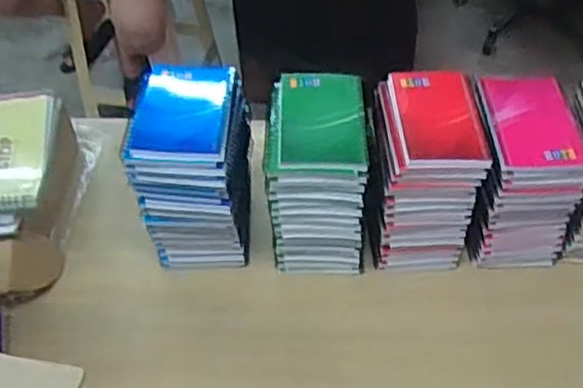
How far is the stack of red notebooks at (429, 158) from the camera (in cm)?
71.2
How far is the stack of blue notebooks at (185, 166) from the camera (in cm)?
70.1
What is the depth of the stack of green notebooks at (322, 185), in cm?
70.2
